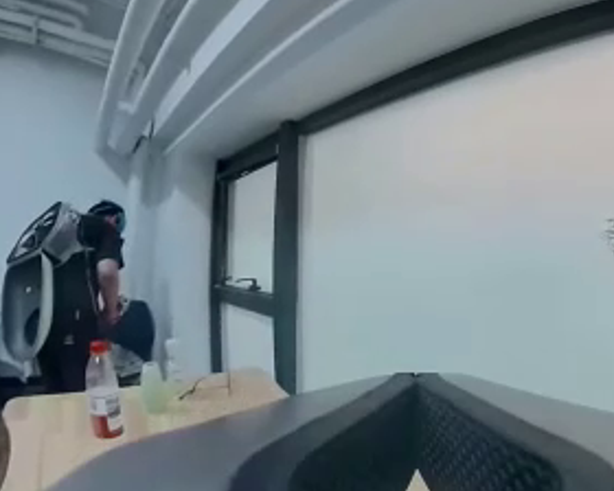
Is the surface at x=402, y=169 less than 90 in away from where the picture was taken? Yes or no?
Answer:
yes
Is the surface at x=406, y=121 nearer than 90 in to the camera or not? Yes or no?
Answer:
yes
Measure the surface at x=406, y=121 to the surface at x=538, y=154, straight line. Answer in inches. Reply in plain English.
Answer:
Straight-line distance, the surface at x=406, y=121 to the surface at x=538, y=154: 19.9 in.
Do you think the surface at x=461, y=12 or the surface at x=448, y=250 is closer to the camera? Reply in plain English.
Answer:
Between the surface at x=461, y=12 and the surface at x=448, y=250, the one that comes first in depth is the surface at x=461, y=12.
